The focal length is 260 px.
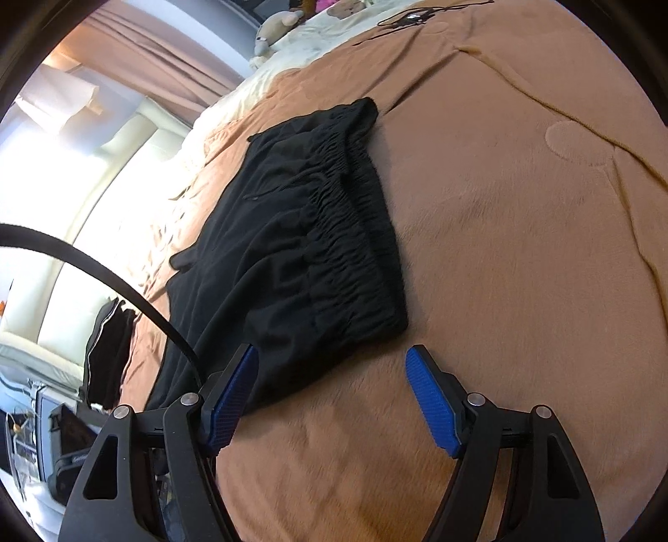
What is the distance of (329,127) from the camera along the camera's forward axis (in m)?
0.21

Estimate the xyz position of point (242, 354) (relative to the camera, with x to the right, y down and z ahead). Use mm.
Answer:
(-35, 30, 96)

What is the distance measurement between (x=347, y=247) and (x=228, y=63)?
5.750 feet

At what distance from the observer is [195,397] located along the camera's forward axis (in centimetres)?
7.0

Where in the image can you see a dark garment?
(106, 355)

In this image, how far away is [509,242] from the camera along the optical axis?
0.328ft

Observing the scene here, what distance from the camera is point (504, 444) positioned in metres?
0.05

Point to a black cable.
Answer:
(104, 271)

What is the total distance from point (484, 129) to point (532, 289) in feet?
0.37

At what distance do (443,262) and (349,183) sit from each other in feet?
0.28

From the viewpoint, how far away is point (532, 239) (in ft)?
0.30

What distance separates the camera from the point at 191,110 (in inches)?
51.31

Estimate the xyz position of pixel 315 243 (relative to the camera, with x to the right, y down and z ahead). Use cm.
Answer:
(-1.0, -2.1, 15.8)

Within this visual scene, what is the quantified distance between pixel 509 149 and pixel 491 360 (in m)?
0.12

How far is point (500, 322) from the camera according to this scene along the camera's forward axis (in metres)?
0.09

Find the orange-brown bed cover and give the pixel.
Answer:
[521, 208]

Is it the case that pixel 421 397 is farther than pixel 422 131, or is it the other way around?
pixel 422 131

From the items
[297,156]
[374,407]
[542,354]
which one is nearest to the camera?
[542,354]

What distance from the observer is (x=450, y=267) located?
4.56 inches

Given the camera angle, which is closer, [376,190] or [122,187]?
[376,190]
